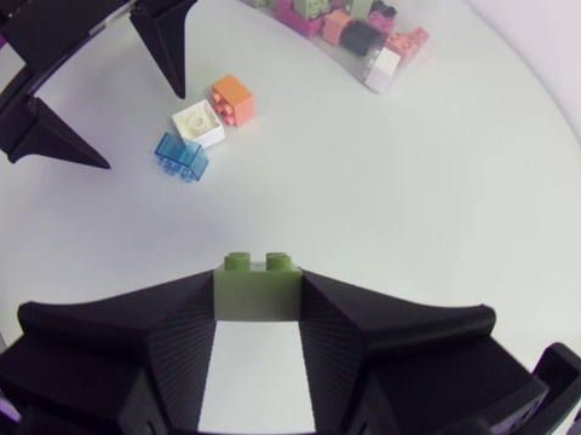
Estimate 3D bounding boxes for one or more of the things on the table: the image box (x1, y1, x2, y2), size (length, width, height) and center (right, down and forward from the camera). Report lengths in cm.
- blue translucent toy brick: [155, 133, 208, 182]; [3.7, 2.4, 3.1]; [-8.0, -4.2, 19.3] cm

